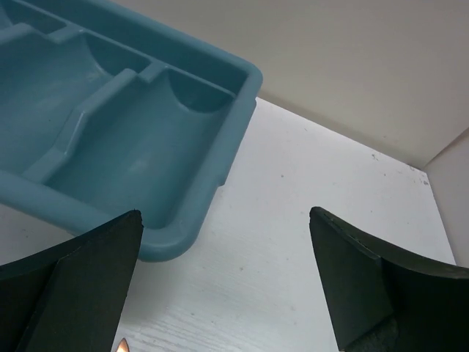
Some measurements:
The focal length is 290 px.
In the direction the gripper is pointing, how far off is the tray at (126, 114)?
That'd be 0.181 m.
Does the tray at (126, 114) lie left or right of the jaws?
Left!
